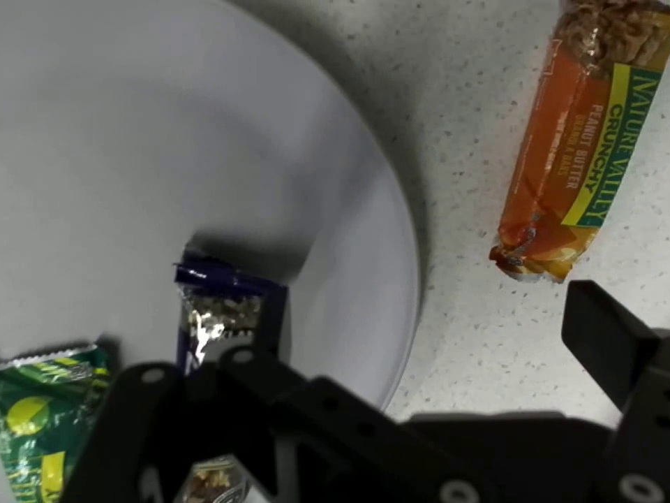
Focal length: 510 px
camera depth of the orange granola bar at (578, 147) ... 208 millimetres
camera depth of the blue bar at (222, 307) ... 205 millimetres
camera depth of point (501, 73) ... 213 millimetres
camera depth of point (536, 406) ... 297 millimetres
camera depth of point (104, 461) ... 83 millimetres
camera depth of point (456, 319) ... 259 millimetres
